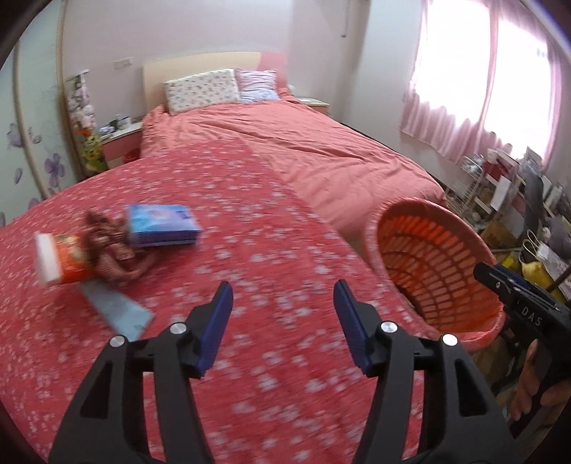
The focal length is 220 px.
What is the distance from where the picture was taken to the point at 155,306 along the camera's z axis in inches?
6.54

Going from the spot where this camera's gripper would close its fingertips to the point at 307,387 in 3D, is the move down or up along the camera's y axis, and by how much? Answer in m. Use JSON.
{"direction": "down", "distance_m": 0.078}

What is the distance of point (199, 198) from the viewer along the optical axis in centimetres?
28.1

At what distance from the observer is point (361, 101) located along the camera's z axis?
2.443 meters

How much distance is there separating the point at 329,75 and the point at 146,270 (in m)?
3.038

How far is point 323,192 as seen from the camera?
754 mm

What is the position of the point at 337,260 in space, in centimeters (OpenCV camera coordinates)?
(5.5, 2.7, 22.5)

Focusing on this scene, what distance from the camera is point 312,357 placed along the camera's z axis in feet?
0.494

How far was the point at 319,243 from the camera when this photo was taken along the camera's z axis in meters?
0.239

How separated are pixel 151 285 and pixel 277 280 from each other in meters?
0.124

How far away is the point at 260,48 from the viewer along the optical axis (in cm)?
167.5

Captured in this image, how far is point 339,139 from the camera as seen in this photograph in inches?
48.59

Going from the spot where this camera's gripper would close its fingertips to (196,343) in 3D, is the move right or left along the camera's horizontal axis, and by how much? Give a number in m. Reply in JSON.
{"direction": "left", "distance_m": 0.032}

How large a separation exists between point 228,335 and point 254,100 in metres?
2.112

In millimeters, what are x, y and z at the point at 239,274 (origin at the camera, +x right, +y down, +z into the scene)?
(-42, 38, 201)

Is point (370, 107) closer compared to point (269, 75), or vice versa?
point (269, 75)

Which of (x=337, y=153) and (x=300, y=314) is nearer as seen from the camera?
(x=300, y=314)

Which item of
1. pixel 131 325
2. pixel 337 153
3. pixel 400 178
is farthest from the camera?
pixel 337 153

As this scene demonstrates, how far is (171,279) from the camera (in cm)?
18.8

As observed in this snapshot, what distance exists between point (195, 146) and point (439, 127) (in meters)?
2.360

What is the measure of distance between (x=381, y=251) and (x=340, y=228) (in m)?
0.281

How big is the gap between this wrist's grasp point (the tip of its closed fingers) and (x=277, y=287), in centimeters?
6.6

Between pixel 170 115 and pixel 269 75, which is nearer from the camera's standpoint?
pixel 170 115

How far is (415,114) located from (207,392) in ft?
8.862

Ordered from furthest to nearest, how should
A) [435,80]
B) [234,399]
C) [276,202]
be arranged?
[435,80] > [276,202] > [234,399]

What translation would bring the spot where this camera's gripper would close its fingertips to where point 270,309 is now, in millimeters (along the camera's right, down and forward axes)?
(-12, 29, 48)

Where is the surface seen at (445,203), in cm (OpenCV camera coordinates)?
(91.9, -17.4, 100.3)
